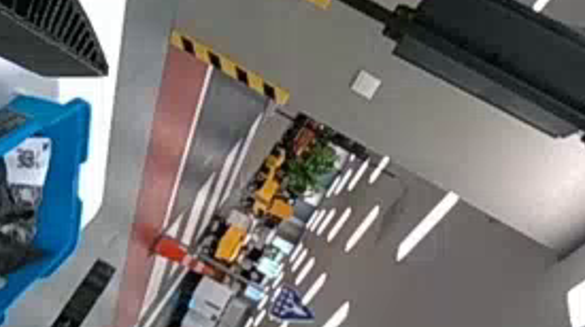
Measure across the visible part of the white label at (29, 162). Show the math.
Real size: about 4.9 cm
Edges: (5, 162), (47, 162)
Apparent size = 47 - 5 = 42 px
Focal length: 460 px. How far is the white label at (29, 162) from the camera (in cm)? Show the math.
Distance from the camera = focal length * real size / apparent size = 460 * 4.9 / 42 = 53.7 cm
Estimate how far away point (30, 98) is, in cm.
54.6
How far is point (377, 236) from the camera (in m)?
7.078
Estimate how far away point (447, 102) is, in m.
2.391
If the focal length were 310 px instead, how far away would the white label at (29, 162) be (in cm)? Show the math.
Distance from the camera = focal length * real size / apparent size = 310 * 4.9 / 42 = 36.2 cm
